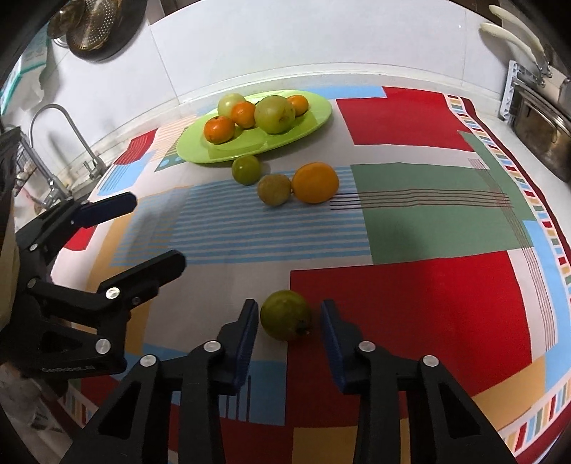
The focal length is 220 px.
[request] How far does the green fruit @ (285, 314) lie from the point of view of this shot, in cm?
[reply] Approximately 10.7 cm
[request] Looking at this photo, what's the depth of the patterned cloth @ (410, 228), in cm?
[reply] Approximately 14.8 cm
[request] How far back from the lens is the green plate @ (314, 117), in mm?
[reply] Approximately 236 mm
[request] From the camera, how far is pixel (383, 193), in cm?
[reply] Approximately 17.1 cm
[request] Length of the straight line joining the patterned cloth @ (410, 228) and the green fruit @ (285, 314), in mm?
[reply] Approximately 113 mm
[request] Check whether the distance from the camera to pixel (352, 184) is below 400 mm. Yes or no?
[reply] Yes
